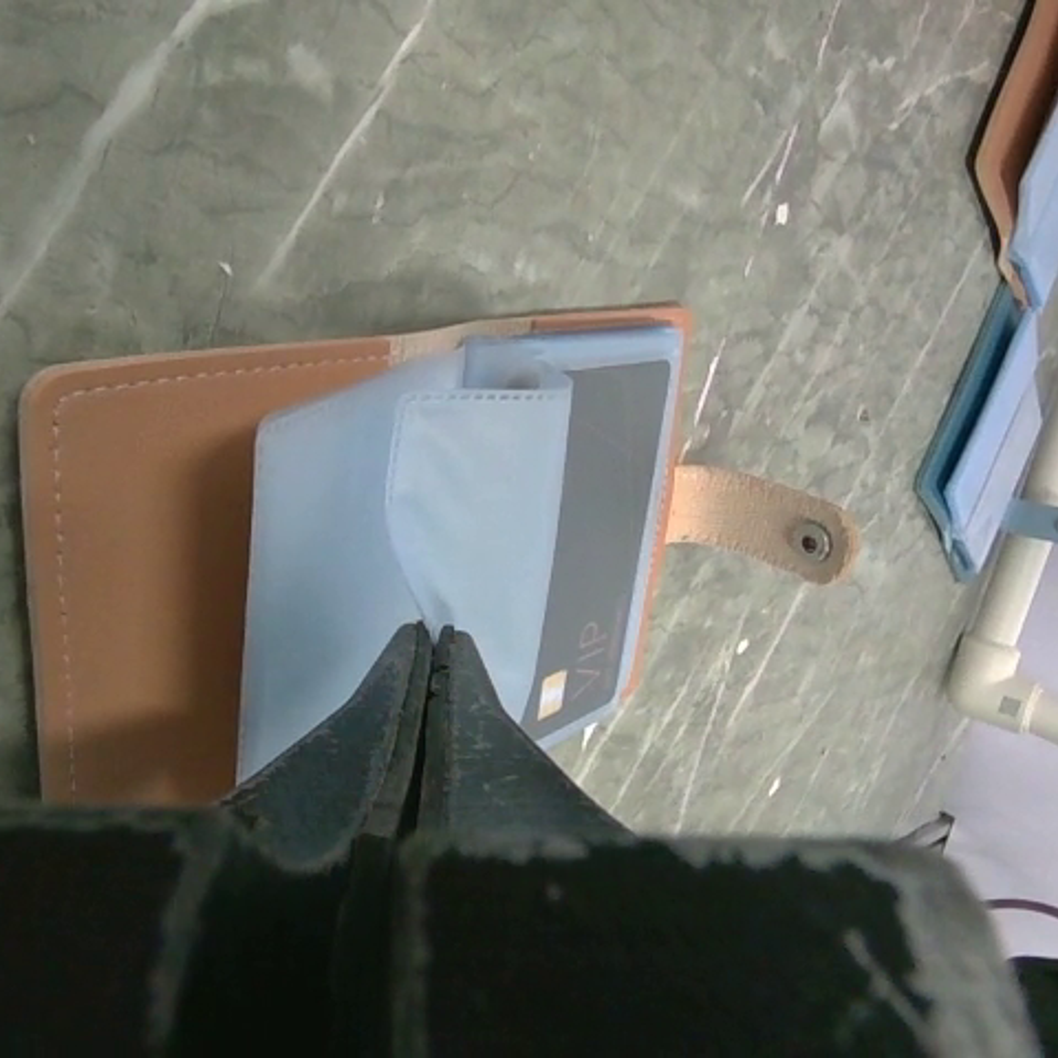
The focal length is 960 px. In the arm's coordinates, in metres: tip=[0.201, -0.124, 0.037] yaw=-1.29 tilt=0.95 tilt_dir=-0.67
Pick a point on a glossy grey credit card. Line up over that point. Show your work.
Glossy grey credit card: at (611, 508)
Going straight down, the gripper lands at: (346, 603)
Offset right in the image ≈ 0.073 m
Offset up in the image ≈ -0.001 m
Image right, in the arm's axes = (cos(yaw), sin(yaw)) = (cos(-1.29), sin(-1.29)) = (0.277, -0.961)
Image up, in the arm's axes = (-sin(yaw), cos(yaw)) = (0.961, 0.277)
Move = offset right * image right + offset up * image up = 0.073 * (0.277, -0.961) + (-0.001) * (0.961, 0.277) = (0.019, -0.070) m
New position = tip + move = (0.201, -0.124) + (0.019, -0.070) = (0.220, -0.194) m
Length of the move = sqrt(0.019^2 + (-0.070)^2) = 0.073 m
Lined up to begin with (within 0.02 m)? 0.073 >= 0.02, so no
